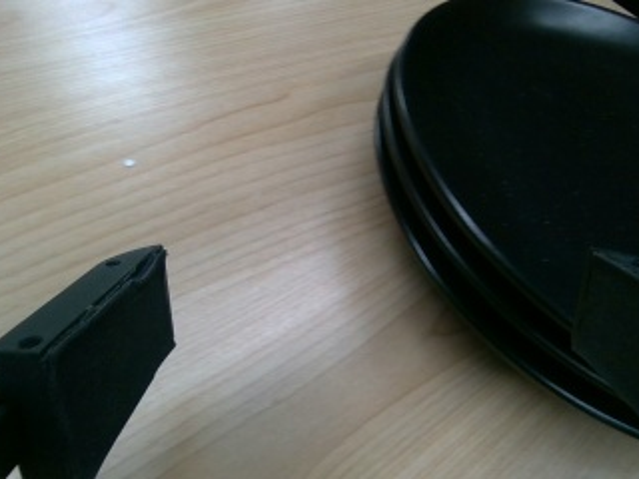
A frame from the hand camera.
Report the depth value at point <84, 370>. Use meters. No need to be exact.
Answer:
Around 0.06 m
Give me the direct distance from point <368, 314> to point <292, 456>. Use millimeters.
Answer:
Around 53 mm
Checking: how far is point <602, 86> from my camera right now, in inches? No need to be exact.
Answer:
Around 9 in
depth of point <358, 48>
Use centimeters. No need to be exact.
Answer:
Around 25 cm
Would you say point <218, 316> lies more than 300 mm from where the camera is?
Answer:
No
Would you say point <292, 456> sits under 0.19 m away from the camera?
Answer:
Yes
